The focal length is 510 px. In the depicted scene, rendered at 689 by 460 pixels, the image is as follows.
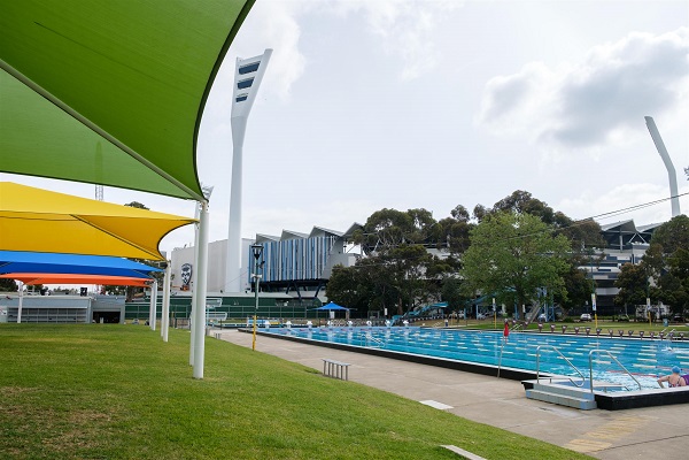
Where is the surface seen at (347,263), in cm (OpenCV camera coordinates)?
(44, 525, 7900)

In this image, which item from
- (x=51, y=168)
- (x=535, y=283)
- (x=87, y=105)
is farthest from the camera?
(x=535, y=283)

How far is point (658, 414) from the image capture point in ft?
29.5

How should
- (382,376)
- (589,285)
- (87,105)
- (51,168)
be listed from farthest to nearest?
1. (589,285)
2. (382,376)
3. (51,168)
4. (87,105)

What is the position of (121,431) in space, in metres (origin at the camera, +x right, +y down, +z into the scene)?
(-2.09, 1.88, 4.77)

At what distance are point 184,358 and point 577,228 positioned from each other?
56222mm

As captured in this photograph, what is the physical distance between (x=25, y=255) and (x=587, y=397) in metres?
16.5

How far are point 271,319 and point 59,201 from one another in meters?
48.7

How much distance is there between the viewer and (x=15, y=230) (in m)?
12.1

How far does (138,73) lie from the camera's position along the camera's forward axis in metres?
3.94

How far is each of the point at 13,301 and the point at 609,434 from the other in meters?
39.3

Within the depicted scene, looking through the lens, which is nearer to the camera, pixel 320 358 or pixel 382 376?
pixel 382 376

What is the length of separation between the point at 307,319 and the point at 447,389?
157 ft

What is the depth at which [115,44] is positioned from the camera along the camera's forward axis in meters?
3.59

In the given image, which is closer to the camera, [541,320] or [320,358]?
[320,358]

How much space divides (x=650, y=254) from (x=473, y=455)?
53783mm

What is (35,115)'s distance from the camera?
6.01m

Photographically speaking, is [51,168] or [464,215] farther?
[464,215]

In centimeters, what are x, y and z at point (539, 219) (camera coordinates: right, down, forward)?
(1823, -102, 4778)

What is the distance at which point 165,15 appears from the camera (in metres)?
3.27

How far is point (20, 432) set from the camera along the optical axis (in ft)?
14.9

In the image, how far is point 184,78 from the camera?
3904mm

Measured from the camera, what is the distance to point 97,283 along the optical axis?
2648cm
